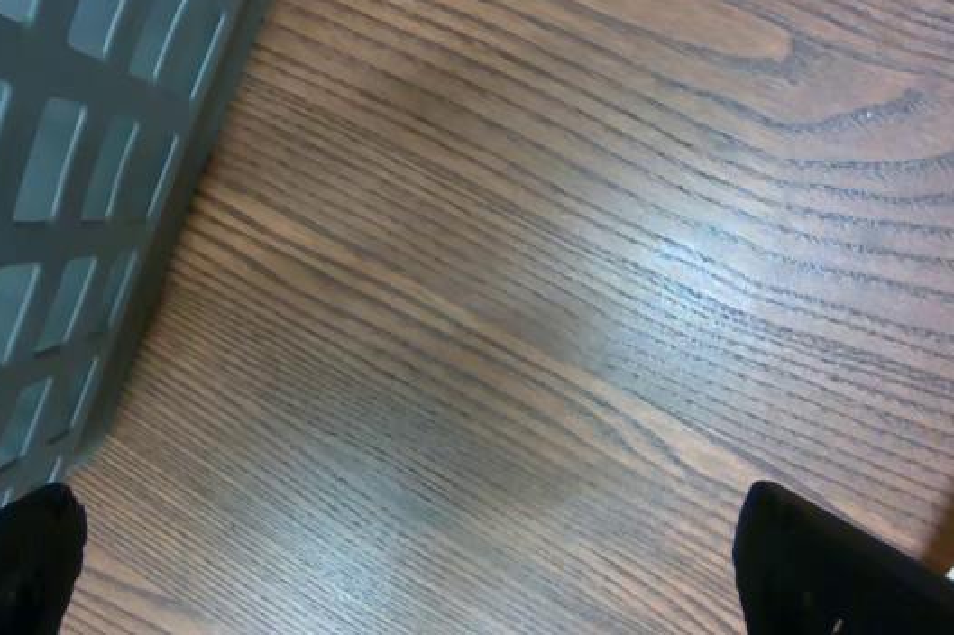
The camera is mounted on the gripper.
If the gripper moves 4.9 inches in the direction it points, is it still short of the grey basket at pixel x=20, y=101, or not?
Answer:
no
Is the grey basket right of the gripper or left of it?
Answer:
left
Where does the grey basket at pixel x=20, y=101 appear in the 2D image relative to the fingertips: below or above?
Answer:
above
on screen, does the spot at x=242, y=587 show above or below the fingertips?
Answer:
below
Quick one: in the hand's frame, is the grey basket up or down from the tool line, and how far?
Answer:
up 2.3 inches
